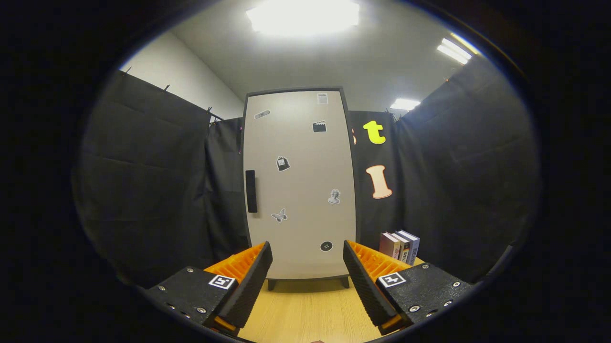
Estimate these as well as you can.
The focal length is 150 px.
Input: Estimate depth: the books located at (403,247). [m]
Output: 0.422
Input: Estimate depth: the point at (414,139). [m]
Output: 0.963
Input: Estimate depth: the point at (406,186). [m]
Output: 1.012
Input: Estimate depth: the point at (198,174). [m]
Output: 0.909
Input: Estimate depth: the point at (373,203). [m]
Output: 1.091
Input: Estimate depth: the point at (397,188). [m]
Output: 1.071
